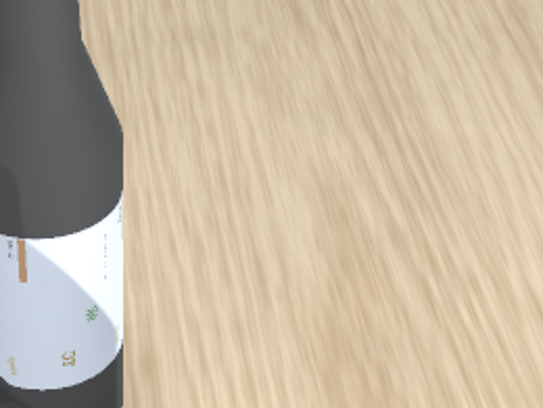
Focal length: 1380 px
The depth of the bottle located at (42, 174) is 18.5 in.
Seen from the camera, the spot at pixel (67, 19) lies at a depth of 17.9 in.
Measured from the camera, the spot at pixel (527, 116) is 30.3 in away.
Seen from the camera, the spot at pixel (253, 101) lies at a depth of 30.1 in.
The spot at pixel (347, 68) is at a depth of 31.3 in.
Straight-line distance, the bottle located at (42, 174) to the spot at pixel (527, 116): 14.8 in.
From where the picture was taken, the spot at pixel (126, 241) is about 26.1 in away.
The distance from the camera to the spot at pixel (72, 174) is 18.6 in.
